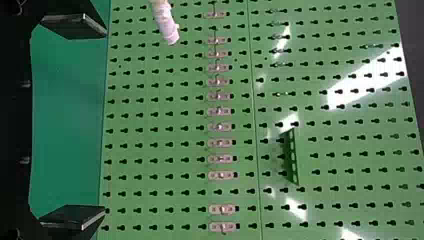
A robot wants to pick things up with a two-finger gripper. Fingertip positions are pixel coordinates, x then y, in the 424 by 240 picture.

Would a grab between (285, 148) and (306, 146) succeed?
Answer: Yes

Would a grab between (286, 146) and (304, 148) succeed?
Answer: Yes

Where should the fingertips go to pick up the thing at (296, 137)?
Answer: [[285, 167], [308, 156]]

